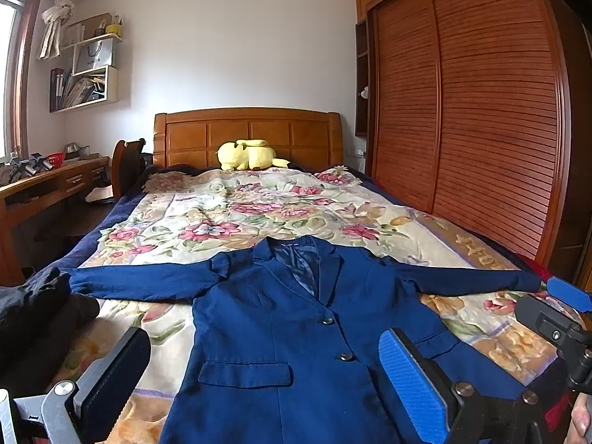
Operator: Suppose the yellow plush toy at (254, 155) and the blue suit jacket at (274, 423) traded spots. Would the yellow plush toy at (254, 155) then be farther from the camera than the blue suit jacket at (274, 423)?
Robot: no
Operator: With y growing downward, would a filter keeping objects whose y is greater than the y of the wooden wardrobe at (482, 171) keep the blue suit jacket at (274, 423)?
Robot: yes
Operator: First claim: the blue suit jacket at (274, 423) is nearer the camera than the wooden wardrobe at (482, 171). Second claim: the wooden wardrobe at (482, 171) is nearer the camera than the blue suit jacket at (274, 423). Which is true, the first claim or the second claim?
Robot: the first claim
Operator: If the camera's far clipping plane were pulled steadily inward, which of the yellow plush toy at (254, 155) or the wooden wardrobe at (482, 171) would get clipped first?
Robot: the yellow plush toy
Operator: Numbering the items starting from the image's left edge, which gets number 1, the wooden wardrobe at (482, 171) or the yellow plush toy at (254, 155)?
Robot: the yellow plush toy
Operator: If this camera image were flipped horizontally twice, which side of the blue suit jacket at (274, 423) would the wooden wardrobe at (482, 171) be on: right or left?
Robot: right
